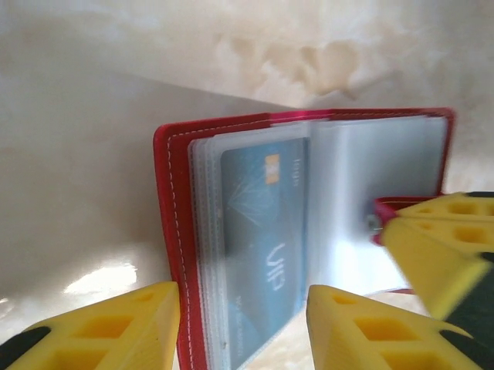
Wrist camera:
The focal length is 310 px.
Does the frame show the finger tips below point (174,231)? Yes.
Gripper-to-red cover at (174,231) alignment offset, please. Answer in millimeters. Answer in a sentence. You'd go 21 mm left and 21 mm up.
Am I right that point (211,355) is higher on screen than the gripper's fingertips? No.
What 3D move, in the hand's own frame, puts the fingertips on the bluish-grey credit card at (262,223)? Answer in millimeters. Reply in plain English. 7 mm right, 10 mm up and 27 mm forward, relative to the hand.
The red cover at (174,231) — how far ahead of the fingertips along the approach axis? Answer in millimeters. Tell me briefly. Looks like 5 mm.
